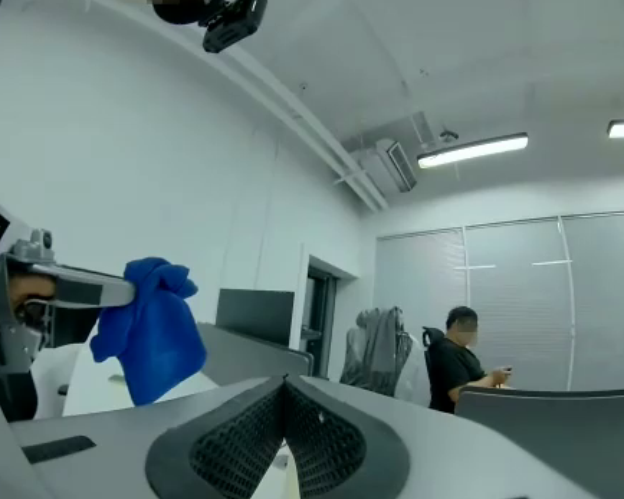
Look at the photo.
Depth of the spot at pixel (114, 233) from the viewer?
The spot at pixel (114, 233) sits about 943 mm away.
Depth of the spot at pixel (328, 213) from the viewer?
The spot at pixel (328, 213) sits about 2677 mm away.
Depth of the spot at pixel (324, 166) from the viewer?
The spot at pixel (324, 166) sits about 2745 mm away.
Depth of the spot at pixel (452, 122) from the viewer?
The spot at pixel (452, 122) sits about 2460 mm away.
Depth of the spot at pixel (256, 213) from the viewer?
The spot at pixel (256, 213) sits about 1802 mm away.
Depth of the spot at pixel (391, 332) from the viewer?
The spot at pixel (391, 332) sits about 1375 mm away.
